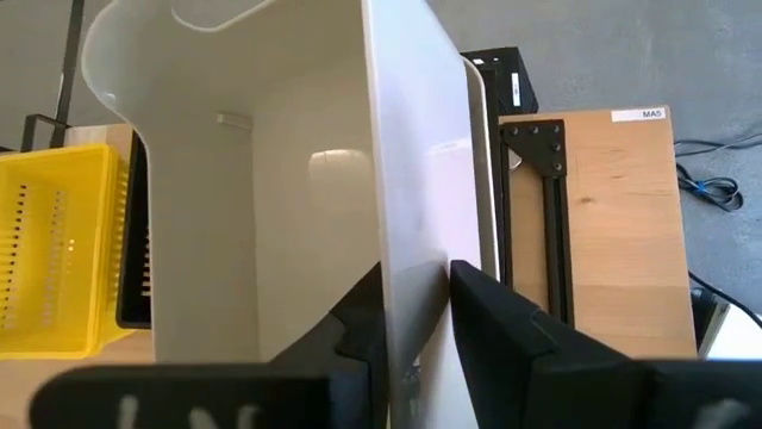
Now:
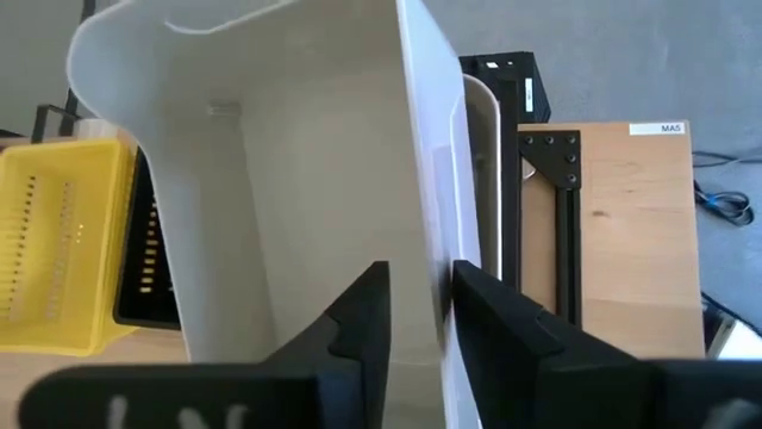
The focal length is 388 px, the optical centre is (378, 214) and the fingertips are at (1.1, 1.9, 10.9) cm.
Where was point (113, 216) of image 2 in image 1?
[105, 220]
